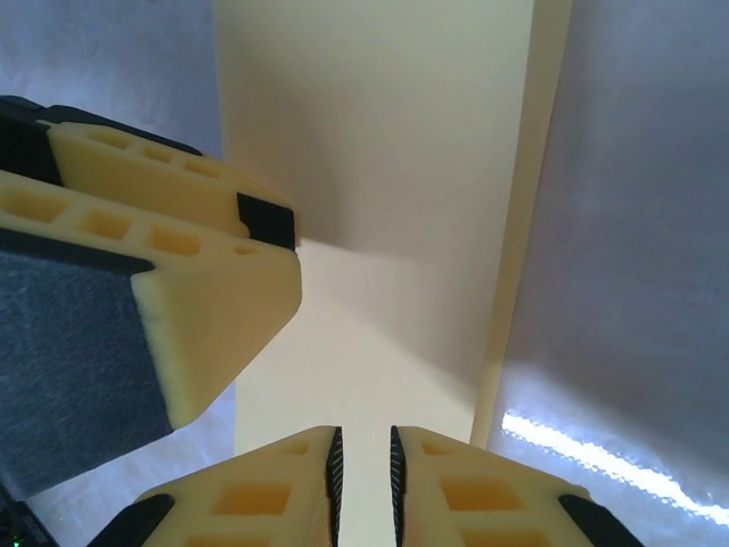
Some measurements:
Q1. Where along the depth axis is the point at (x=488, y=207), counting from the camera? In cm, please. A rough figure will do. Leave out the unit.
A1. 11

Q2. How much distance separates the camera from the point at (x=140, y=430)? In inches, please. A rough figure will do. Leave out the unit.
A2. 3

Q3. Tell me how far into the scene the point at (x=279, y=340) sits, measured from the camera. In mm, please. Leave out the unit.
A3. 160

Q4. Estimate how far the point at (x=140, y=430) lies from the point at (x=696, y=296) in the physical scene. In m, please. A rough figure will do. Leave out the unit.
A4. 0.11

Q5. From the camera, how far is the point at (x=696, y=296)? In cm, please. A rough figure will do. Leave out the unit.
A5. 9

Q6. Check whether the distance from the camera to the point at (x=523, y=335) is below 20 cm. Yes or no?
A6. Yes

